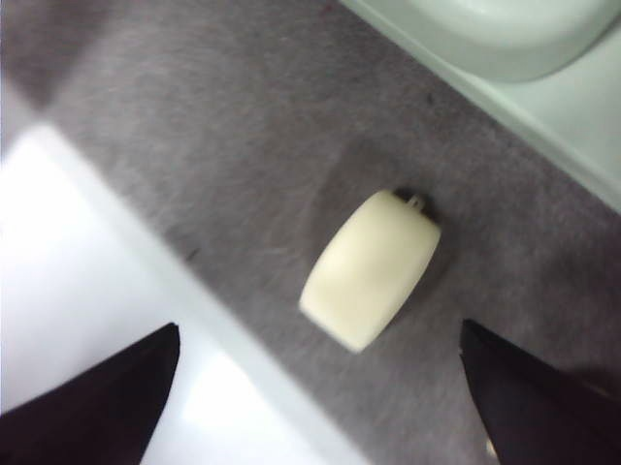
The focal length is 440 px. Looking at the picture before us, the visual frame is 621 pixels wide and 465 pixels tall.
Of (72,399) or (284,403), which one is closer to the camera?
(72,399)

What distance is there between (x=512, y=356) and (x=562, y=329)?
0.10m

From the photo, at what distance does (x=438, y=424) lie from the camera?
19.4 centimetres

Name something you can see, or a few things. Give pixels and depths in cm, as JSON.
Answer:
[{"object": "smooth bun", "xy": [369, 268], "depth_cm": 16.2}]

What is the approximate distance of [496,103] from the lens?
137 mm

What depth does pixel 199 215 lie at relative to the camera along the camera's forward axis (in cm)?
23.4

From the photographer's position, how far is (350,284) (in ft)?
0.54

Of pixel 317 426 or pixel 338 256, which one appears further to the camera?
pixel 317 426

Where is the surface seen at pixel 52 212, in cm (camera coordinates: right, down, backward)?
(-16.2, -1.1, -26.9)

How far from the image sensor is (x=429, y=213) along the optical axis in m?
0.19

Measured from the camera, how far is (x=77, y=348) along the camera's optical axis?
0.865 ft

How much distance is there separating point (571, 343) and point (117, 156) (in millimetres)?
245

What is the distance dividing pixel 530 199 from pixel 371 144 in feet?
0.23

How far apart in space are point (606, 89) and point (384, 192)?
3.23 inches

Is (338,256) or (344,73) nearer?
(338,256)

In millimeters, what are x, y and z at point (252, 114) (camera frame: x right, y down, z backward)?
(-33, -59, -222)

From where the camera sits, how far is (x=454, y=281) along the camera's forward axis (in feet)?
0.62

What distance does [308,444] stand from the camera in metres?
0.21
